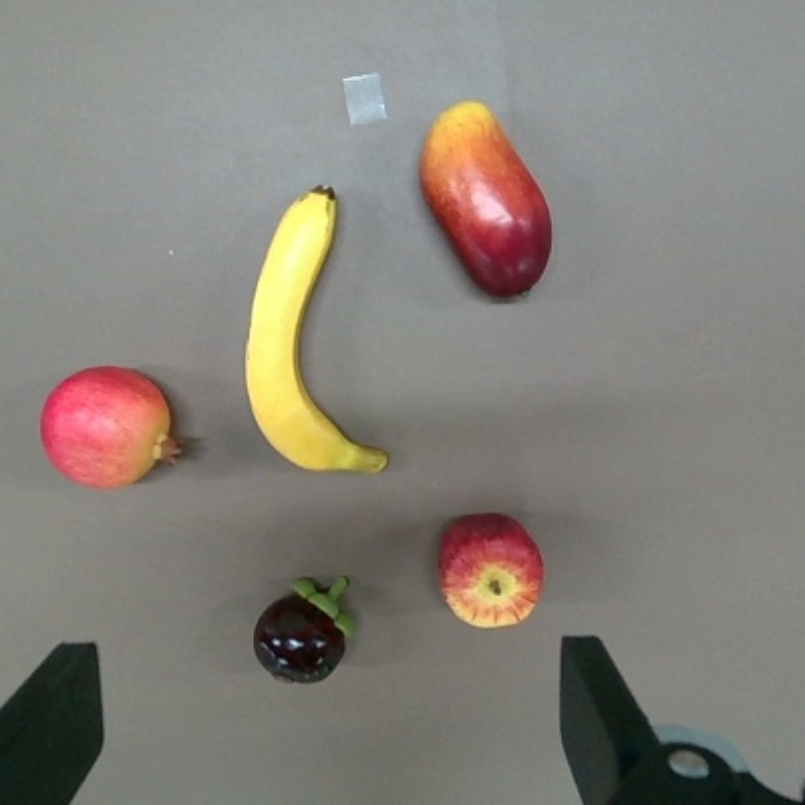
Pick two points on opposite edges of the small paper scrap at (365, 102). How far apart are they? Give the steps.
Physical size ≈ 3.2 cm
Edges: (360, 74), (369, 124)
Apparent size = √((369 - 360)² + (124 - 74)²) = 51 px
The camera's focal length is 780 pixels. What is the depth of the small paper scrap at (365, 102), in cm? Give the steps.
Depth = focal length · physical size / apparent size = 780 · 3.2 / 51 = 48.9 cm
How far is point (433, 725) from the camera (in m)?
0.566
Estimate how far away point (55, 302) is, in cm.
52.2
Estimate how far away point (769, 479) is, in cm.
53.4
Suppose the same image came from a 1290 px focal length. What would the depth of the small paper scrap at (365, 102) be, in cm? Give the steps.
Depth = focal length · physical size / apparent size = 1290 · 3.2 / 51 = 80.9 cm
